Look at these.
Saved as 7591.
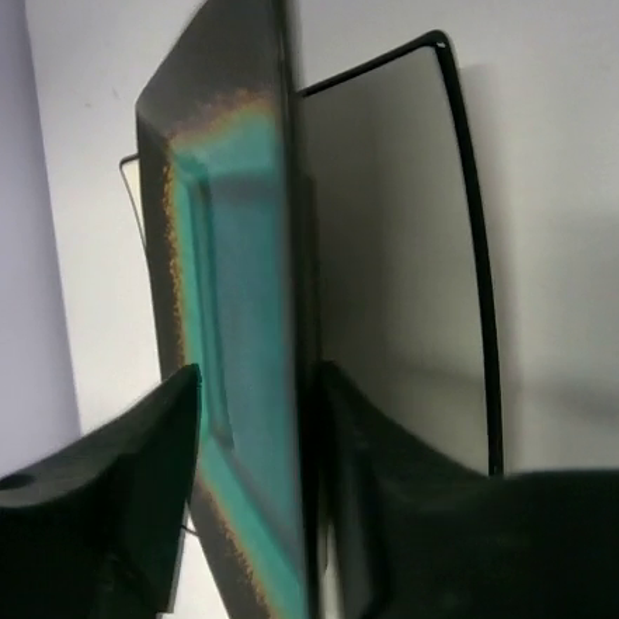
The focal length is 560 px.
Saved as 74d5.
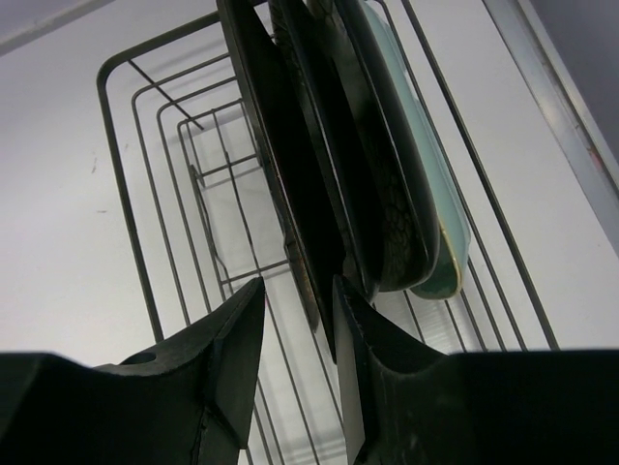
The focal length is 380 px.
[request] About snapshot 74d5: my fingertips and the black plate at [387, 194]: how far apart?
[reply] ~5.8 cm
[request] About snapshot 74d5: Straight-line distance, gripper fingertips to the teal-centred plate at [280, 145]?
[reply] ~5.7 cm
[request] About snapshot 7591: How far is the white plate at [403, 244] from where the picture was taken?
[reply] ~17.6 cm
